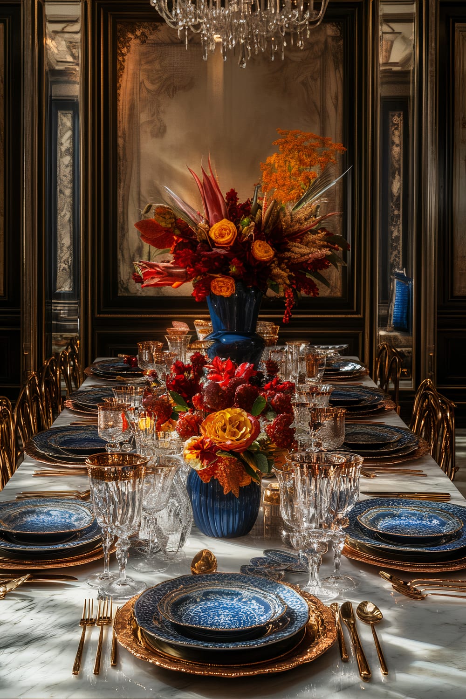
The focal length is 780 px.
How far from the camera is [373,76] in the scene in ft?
18.4

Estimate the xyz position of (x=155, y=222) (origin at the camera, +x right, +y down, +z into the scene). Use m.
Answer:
(-0.23, -0.37, 2.26)

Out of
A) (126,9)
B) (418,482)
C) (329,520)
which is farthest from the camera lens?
(126,9)

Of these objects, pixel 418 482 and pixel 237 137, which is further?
pixel 237 137

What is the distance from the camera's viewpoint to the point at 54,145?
569 cm

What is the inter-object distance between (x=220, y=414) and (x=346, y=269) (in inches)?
176

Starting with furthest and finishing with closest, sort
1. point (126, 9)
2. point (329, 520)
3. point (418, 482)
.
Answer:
point (126, 9) → point (418, 482) → point (329, 520)

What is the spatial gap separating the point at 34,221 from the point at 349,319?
2.40 meters

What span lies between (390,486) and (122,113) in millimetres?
4417

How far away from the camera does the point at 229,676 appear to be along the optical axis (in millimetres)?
966

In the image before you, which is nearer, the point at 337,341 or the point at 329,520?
the point at 329,520

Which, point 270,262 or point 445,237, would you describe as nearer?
point 270,262

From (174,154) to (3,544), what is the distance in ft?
15.2

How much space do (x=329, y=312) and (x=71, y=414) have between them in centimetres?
320

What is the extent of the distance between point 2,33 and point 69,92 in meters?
0.87

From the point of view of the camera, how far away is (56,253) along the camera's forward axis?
572 cm

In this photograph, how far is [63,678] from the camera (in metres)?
0.99

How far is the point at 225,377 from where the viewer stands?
60.2 inches

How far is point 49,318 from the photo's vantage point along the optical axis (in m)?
5.82

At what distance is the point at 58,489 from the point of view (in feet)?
6.15

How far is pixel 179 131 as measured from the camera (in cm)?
568

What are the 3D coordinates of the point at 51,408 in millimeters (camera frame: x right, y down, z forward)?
(-839, 275, 3592)

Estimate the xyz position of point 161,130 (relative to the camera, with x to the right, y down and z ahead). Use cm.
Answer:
(-53, -160, 567)
